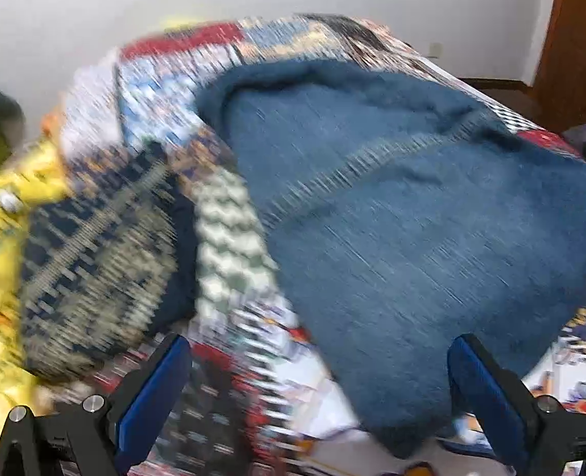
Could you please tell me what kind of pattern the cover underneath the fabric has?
It has a colourful patchwork pattern with patches of different prints.
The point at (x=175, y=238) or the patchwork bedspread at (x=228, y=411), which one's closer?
the patchwork bedspread at (x=228, y=411)
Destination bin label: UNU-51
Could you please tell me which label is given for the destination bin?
UNU-51
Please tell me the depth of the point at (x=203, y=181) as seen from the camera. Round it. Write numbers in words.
thirty-five centimetres
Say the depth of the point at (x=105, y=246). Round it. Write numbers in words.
twenty-seven centimetres
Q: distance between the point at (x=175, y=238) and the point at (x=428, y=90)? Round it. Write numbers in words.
twenty-four centimetres
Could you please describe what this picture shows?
A gripper's blue fingertips are held over a colourful patchwork cover with several pieces of dark fabric, including a large blue one, lying on it.
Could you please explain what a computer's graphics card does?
It processes and produces the images that are shown on the screen.
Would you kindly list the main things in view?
Blue fabric, dark cloth, patchwork cover, blue gripper fingers
